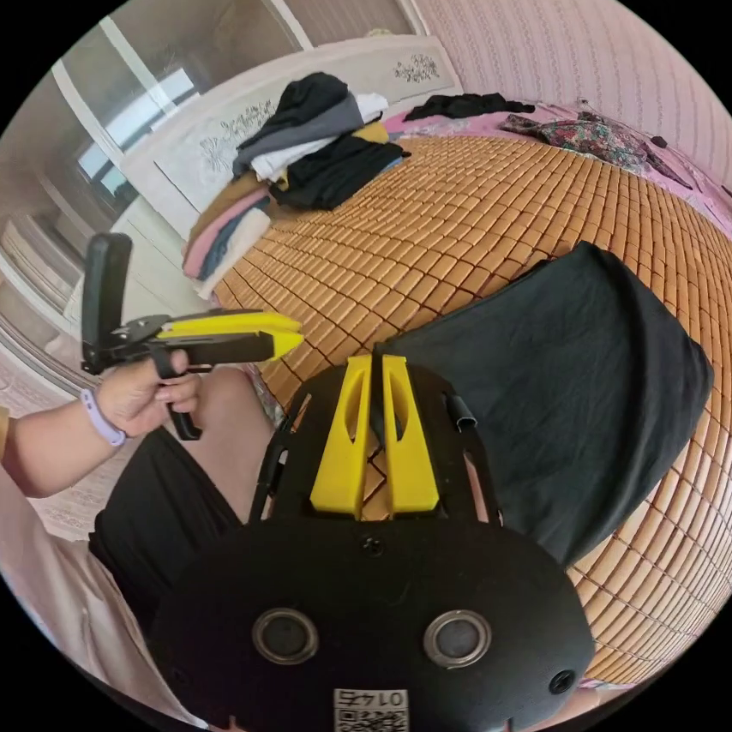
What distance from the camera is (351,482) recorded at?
6.4cm

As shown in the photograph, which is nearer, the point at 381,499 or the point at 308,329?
the point at 381,499

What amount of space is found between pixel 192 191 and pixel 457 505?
3.891ft

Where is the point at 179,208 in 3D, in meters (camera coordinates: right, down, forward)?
(-0.753, -0.618, 0.660)

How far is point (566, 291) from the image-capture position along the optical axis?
0.214 meters

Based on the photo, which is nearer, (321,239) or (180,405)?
(180,405)

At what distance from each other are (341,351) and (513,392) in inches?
8.07

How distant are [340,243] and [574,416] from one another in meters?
0.459

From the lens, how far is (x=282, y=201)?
565 mm

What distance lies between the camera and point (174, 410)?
0.200 m

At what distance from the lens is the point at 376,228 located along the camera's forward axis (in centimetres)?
41.0

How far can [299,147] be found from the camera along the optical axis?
0.441 m

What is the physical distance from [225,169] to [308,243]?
28.03 inches

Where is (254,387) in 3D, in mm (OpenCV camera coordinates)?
(-197, 39, 397)

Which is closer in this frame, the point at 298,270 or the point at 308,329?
the point at 308,329

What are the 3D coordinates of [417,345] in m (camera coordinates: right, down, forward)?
(0.057, -0.022, 0.258)

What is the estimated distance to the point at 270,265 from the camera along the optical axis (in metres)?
0.516

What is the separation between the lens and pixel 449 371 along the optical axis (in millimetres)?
234

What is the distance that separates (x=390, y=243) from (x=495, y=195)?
232 millimetres

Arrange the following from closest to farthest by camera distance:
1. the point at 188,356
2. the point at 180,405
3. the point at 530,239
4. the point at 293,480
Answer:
the point at 293,480 → the point at 188,356 → the point at 180,405 → the point at 530,239

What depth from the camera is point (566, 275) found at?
0.725 ft

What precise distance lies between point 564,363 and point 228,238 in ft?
2.701

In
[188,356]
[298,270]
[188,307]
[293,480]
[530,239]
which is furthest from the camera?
[188,307]
